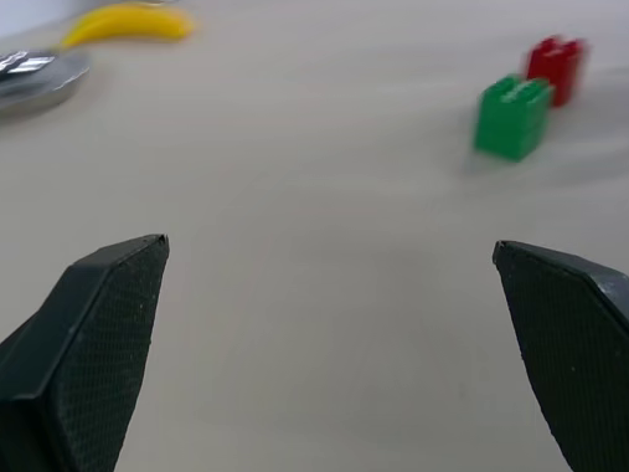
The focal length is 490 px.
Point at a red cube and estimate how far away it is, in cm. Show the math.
Location: (555, 61)
Endpoints: (527, 62), (578, 75)
Size in the image = √((578 - 527)² + (75 - 62)²) = 53 px
True size ≈ 4.0 cm
Distance from the camera = focal length × true size / size in the image = 490 × 4.0 / 53 = 37.0 cm
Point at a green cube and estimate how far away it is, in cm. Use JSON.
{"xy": [514, 107], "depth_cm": 30.0}
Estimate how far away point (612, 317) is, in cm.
6.7
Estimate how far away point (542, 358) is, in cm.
8.3
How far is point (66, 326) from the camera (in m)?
0.064
